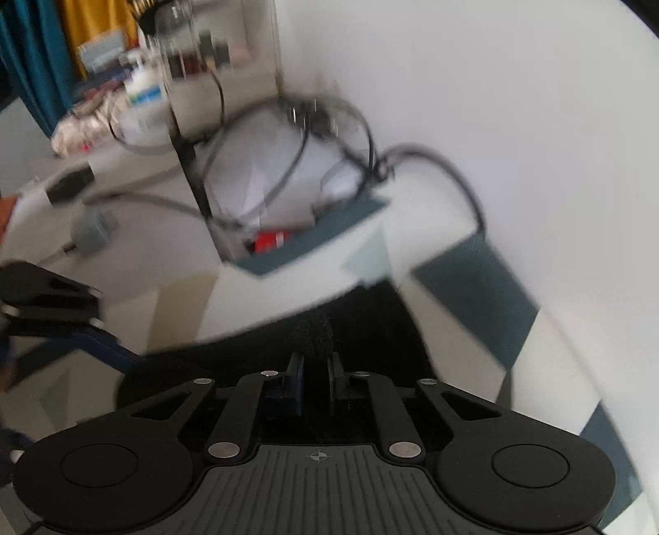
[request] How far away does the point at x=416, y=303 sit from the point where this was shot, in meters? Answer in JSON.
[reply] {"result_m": 0.25}
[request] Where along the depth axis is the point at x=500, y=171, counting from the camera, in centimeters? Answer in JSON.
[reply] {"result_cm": 19}
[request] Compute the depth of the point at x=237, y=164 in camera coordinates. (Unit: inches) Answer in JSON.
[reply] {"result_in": 15}
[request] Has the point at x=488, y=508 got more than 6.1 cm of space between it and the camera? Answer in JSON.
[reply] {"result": false}
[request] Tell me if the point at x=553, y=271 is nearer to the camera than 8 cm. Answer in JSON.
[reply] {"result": false}
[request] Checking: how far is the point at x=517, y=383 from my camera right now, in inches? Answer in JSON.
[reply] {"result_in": 8}
